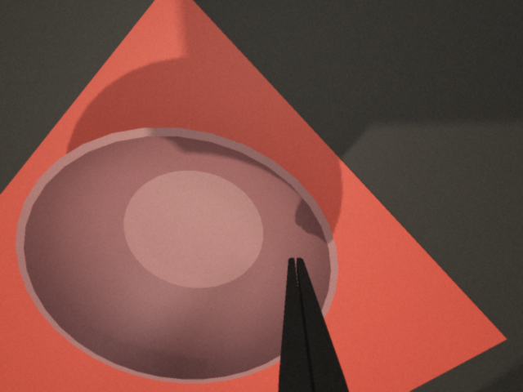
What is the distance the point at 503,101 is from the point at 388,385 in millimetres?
187

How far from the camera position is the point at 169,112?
0.156m

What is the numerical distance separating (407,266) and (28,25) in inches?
8.12

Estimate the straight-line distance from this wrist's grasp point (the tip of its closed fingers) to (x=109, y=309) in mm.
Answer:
99

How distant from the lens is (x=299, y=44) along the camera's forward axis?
0.474ft

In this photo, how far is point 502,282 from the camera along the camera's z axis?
201mm

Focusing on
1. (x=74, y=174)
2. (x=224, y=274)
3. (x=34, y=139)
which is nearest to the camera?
(x=74, y=174)

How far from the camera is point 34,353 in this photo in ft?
0.733

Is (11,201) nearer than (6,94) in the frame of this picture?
No

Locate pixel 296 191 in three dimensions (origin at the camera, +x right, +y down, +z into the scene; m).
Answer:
(0.013, -0.002, 0.130)

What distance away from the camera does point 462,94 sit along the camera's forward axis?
6.06 inches

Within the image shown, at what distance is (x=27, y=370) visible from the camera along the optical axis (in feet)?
0.755

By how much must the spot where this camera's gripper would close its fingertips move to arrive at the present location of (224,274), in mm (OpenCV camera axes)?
(-33, 15, 46)

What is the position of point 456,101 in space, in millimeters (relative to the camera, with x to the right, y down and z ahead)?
(84, -41, 155)

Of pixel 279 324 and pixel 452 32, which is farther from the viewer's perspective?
pixel 279 324

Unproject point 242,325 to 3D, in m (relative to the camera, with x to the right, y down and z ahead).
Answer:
(-0.009, 0.067, 0.186)

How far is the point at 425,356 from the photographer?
22.7 cm

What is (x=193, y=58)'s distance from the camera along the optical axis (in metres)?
0.146

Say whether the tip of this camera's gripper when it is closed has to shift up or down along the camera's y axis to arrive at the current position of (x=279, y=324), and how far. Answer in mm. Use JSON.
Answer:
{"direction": "down", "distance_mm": 36}

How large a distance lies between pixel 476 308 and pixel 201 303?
15.8 cm

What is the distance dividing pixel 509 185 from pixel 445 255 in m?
0.046

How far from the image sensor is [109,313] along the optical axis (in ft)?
0.586

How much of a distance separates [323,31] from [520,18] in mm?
77

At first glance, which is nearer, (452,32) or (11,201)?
(452,32)

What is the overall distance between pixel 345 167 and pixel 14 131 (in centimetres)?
15.0

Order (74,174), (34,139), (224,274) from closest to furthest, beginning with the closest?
(74,174)
(34,139)
(224,274)

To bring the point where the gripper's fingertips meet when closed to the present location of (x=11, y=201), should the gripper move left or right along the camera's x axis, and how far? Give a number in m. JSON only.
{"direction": "left", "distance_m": 0.135}
